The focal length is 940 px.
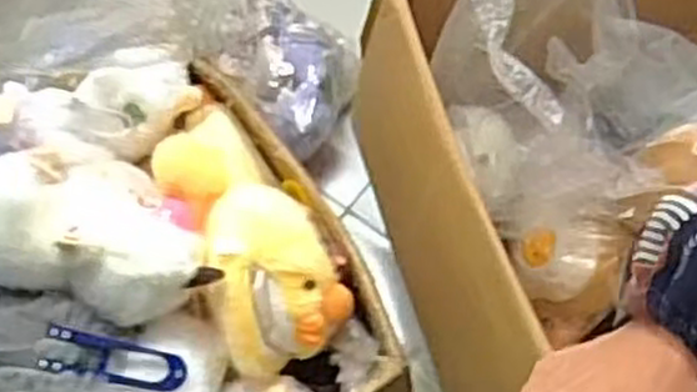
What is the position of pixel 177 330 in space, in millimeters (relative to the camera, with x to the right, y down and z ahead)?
(-99, 78, 553)

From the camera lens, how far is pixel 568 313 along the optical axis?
680 mm

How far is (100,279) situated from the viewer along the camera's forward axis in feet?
1.69

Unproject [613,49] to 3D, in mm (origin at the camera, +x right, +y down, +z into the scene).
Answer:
(162, -89, 570)

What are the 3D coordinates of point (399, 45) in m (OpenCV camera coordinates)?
(0.032, -0.096, 0.599)

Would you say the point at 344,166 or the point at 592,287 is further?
the point at 344,166

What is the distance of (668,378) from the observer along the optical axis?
0.37 meters

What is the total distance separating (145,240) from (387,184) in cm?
18.9

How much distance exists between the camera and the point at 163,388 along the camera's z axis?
0.54 m

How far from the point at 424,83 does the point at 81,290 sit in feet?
0.77

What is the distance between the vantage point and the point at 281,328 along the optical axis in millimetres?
562

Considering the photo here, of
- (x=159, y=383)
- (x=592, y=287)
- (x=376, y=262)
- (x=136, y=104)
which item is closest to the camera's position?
(x=159, y=383)

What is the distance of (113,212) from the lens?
526 millimetres

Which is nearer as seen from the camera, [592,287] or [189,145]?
[189,145]

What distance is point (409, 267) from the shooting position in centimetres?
62.1

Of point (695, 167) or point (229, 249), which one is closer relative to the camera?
point (229, 249)

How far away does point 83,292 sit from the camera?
0.53m

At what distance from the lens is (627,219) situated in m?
0.65

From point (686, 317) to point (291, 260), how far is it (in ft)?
0.84

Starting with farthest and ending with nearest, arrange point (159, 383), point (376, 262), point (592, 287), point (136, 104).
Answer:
1. point (376, 262)
2. point (592, 287)
3. point (136, 104)
4. point (159, 383)

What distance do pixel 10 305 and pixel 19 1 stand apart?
0.553 ft

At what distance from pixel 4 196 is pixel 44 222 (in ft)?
0.08
